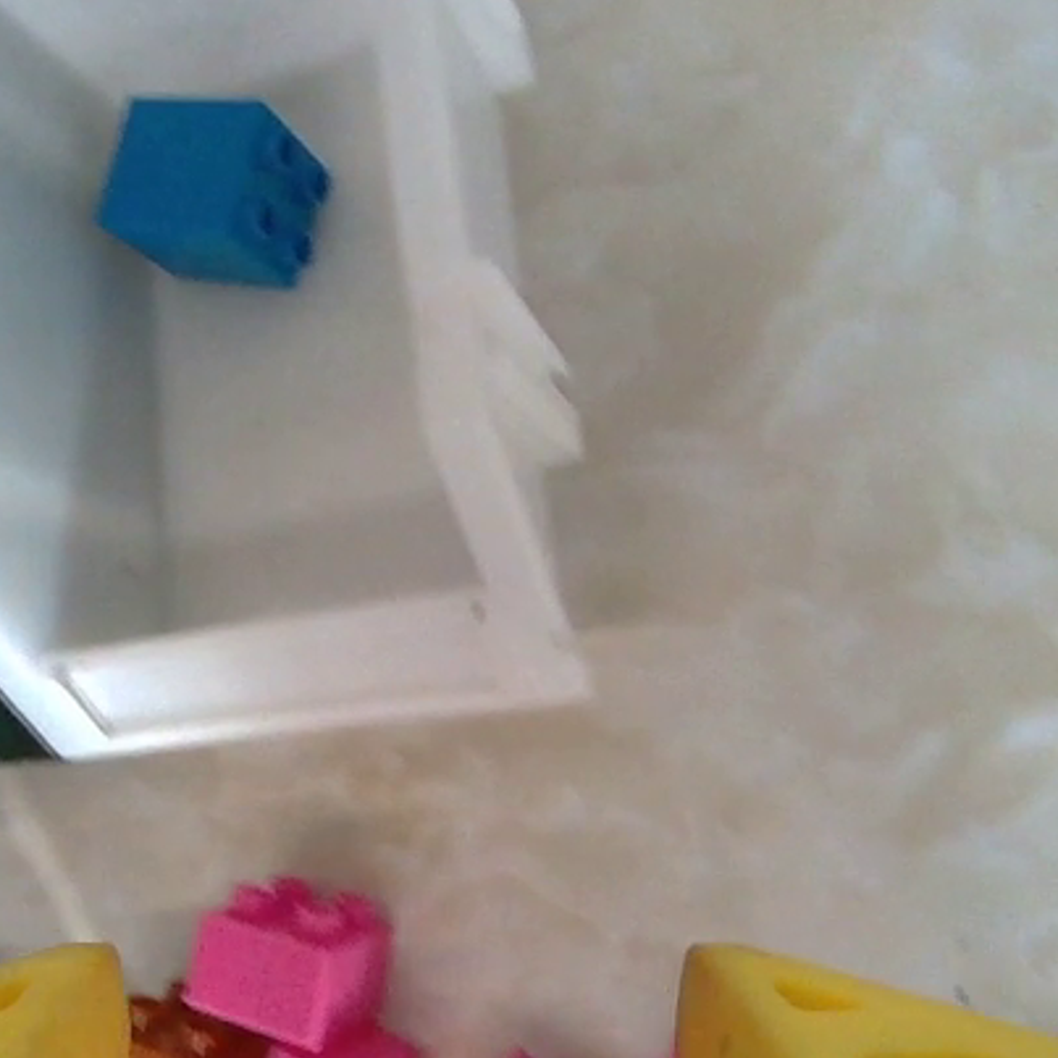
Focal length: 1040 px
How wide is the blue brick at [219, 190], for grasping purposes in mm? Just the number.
48
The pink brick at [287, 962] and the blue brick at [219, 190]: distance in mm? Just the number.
166
